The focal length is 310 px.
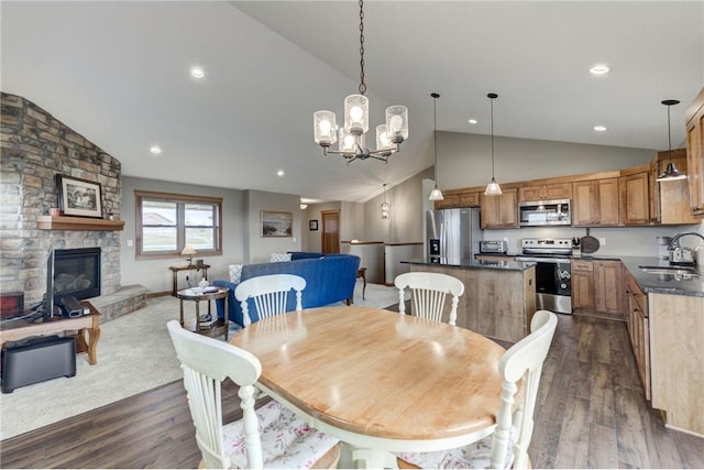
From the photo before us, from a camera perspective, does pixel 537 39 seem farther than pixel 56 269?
No

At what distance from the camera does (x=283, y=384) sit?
3.66 ft

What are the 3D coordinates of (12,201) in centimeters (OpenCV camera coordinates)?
(-399, -39, 366)

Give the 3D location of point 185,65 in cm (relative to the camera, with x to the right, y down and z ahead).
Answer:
(-199, -202, 371)

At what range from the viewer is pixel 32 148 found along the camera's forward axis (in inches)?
152

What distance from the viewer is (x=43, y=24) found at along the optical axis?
2.91 metres

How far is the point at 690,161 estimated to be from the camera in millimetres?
2301

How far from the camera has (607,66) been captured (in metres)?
2.48

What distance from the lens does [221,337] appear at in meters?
3.84

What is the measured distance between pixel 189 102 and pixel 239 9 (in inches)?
67.4

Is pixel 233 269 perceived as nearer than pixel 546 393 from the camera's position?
No

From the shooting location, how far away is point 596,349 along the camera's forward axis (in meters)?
3.34

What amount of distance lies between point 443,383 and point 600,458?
1426 mm

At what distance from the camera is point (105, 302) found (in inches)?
183

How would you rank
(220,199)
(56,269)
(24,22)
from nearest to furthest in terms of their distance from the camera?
(24,22)
(56,269)
(220,199)

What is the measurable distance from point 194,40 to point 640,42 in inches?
156

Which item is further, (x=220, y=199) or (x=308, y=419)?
(x=220, y=199)

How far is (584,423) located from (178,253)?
7008mm

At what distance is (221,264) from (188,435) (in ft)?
18.9

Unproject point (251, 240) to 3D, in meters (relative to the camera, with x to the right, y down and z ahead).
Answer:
(-2.45, 0.13, 7.57)

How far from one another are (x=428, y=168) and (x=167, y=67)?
6628 mm

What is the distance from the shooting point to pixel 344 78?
446 cm

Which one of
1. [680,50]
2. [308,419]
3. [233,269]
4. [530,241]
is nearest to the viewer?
[308,419]
